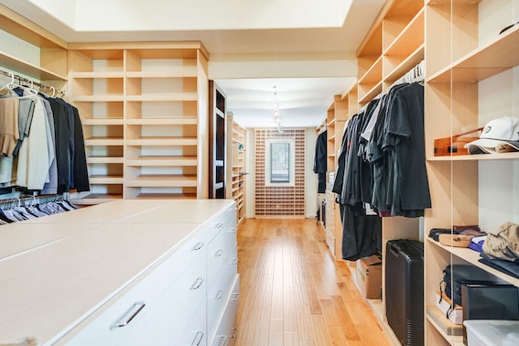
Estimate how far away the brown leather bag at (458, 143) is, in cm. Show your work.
Edge pixels: (433, 141), (483, 128)
Actual span ≈ 25.6 cm
Span in pixels = sqrt((483 - 433)^2 + (141 - 128)^2) = 52 px
Focal length ≈ 280 px
Distance from the camera = focal length * actual span / span in pixels = 280 * 25.6 / 52 = 137.8 cm
